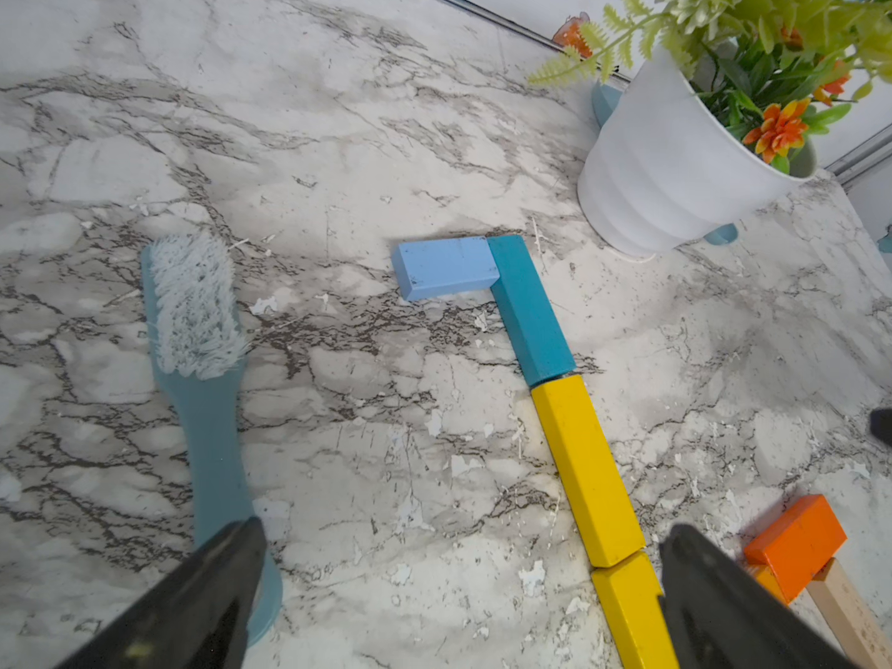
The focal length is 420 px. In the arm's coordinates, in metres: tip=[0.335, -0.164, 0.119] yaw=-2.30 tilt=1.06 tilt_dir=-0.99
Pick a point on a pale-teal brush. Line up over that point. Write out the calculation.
Pale-teal brush: at (201, 334)
Where the gripper would land: (350, 554)
Gap right in the picture: about -0.076 m
Gap up in the picture: about 0.077 m
Picture right, in the arm's axes = (cos(yaw), sin(yaw)) = (cos(-2.30), sin(-2.30)) = (-0.666, -0.746)
Picture up, in the arm's axes = (-sin(yaw), cos(yaw)) = (0.746, -0.666)
Move = gap right * picture right + gap up * picture up = -0.076 * (-0.666, -0.746) + 0.077 * (0.746, -0.666) = (0.108, 0.005) m
Target = tip + move = (0.335, -0.164) + (0.108, 0.005) = (0.443, -0.159) m
Distance to move = sqrt(0.108^2 + 0.005^2) = 0.108 m
Lined up already (within 0.02 m)? 0.108 >= 0.02, so no
